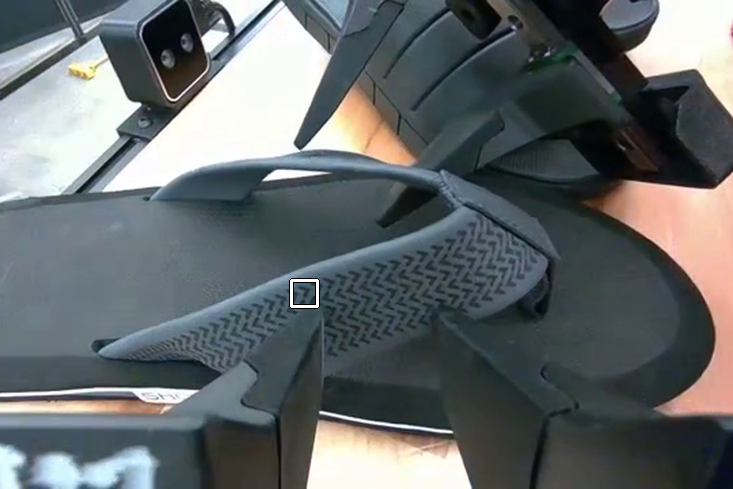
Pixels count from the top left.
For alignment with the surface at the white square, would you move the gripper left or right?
left
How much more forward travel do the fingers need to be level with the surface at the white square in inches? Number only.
0.4
